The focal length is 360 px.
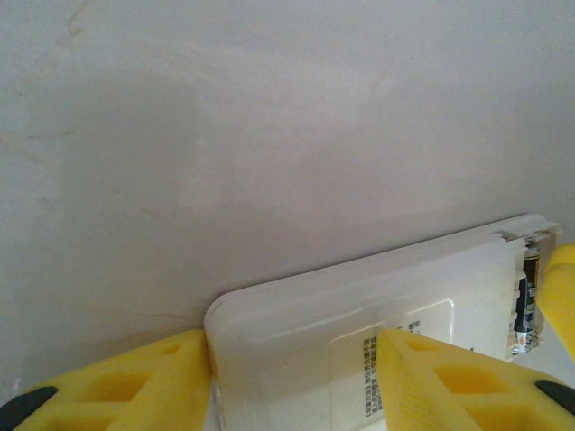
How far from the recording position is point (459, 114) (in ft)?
0.354

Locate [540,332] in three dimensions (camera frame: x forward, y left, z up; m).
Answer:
(0.133, -0.096, -0.044)

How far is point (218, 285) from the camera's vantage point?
8.9 centimetres

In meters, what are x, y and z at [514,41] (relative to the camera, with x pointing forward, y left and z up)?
(0.110, -0.072, 0.055)

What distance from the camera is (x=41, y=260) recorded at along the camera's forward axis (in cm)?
7.3

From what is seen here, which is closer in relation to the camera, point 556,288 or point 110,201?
point 110,201

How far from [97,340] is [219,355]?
0.093 ft

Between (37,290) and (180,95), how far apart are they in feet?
0.167

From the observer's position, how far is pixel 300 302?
85mm

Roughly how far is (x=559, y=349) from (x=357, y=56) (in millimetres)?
167

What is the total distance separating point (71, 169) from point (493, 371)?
0.092m

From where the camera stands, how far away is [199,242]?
85mm

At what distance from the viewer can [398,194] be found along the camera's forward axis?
105 millimetres

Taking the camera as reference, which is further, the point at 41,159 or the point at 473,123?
the point at 473,123

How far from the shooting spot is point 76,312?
77mm

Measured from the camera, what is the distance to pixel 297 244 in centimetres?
9.6

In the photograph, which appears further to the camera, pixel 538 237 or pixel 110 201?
pixel 538 237

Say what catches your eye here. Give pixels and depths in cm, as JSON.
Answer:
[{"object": "white remote control", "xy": [360, 297], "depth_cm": 9.0}]
